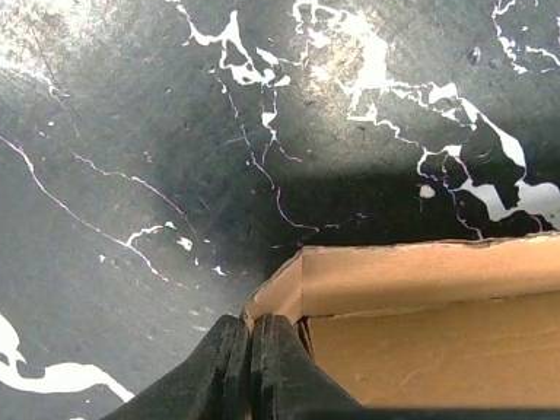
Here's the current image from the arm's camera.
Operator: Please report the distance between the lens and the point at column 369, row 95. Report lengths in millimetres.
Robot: 160
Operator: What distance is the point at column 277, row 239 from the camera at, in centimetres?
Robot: 17.3
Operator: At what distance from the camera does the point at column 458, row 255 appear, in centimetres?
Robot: 14.3
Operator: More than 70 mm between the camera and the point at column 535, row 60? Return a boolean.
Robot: True
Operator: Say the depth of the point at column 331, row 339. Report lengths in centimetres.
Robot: 14.8
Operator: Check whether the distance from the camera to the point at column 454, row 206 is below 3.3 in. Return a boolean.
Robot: False
